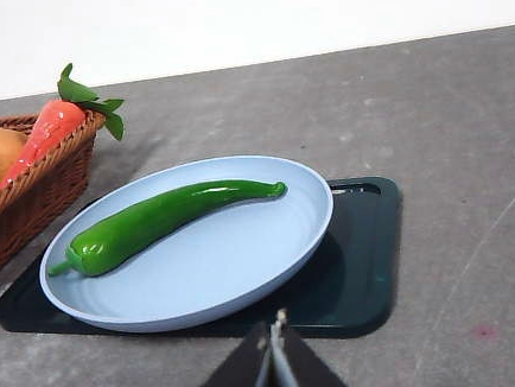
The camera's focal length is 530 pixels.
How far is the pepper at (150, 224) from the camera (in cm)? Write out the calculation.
True size ≈ 15.5 cm
Edge pixels: (49, 269), (251, 180)
Size in pixels = √((251 - 49)² + (269 - 180)²) = 221 px
Depth = focal length × true size / size in pixels = 530 × 15.5 / 221 = 37.2 cm
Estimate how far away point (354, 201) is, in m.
0.39
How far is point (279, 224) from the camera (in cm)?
37.7
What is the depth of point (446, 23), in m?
0.66
